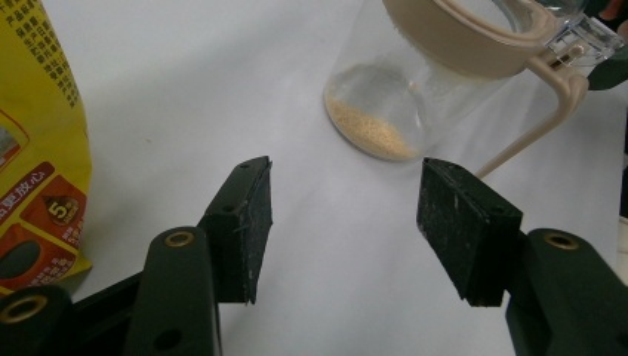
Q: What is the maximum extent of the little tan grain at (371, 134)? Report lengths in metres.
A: 0.057
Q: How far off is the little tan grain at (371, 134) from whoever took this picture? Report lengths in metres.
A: 0.183
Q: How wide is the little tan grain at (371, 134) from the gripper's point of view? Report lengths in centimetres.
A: 1.9
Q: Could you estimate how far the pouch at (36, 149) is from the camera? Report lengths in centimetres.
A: 9.0
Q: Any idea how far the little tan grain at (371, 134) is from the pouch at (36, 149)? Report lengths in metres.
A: 0.146
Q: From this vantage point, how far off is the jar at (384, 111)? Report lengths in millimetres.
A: 172
